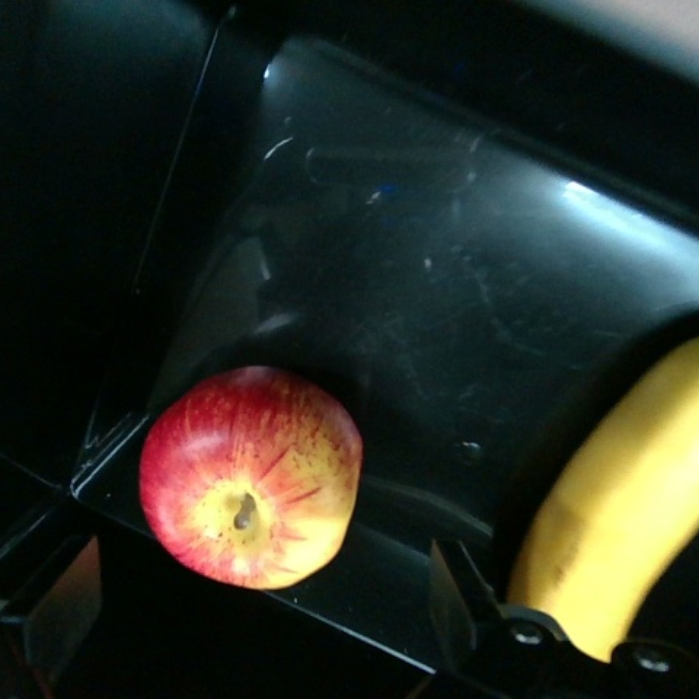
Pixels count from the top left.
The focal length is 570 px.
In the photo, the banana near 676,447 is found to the right of the gripper.
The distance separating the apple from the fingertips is 32 millimeters.
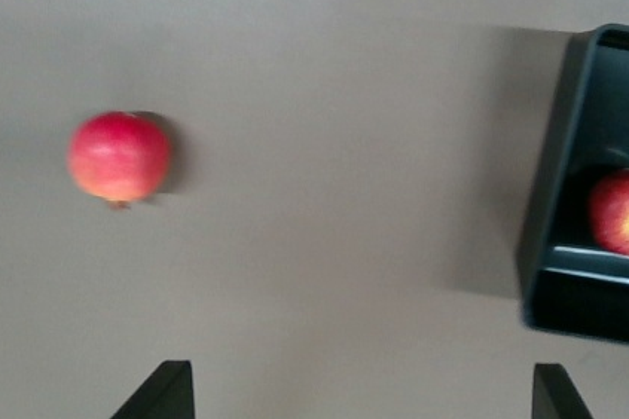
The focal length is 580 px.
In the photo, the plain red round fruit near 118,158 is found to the left of the gripper.
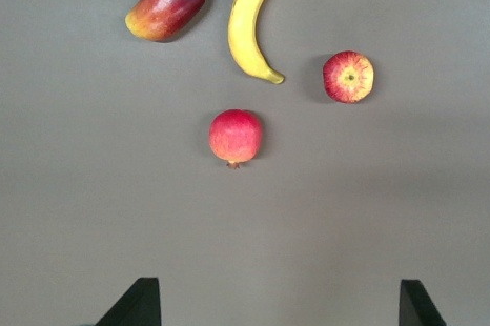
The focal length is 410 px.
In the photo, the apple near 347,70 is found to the right of the gripper.
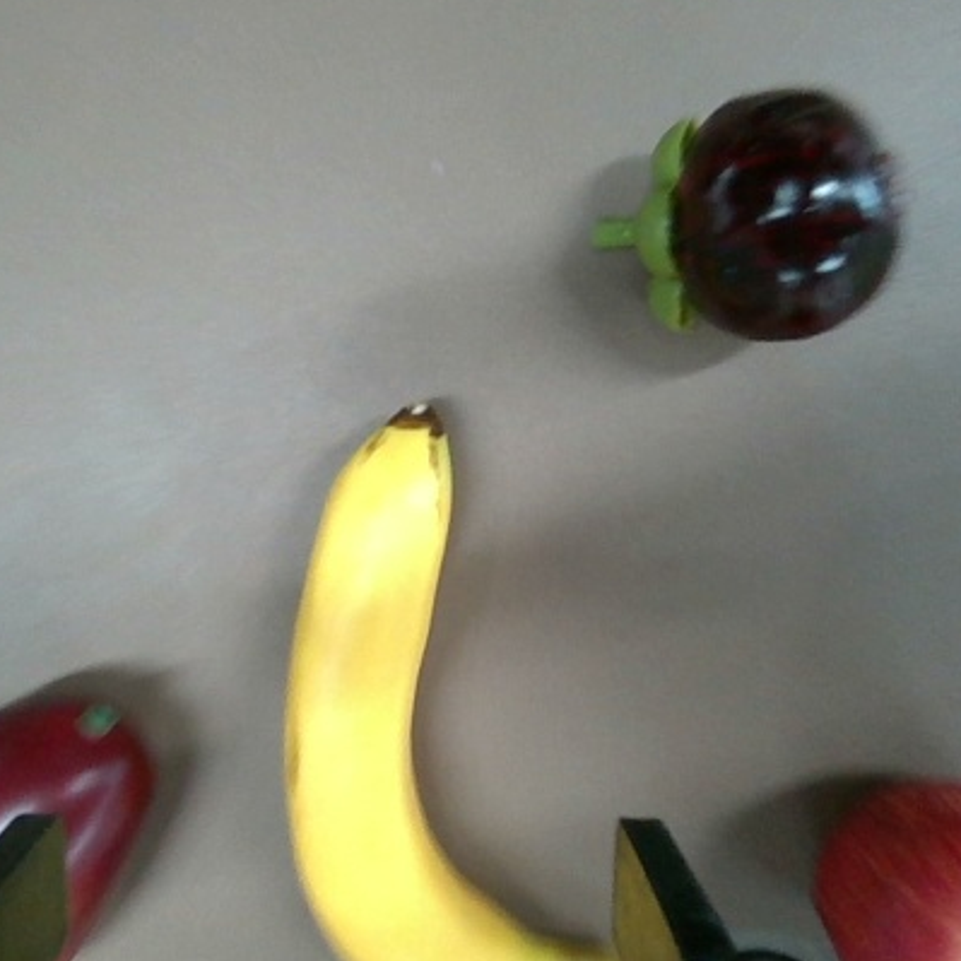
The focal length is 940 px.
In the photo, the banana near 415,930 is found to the right of the gripper.
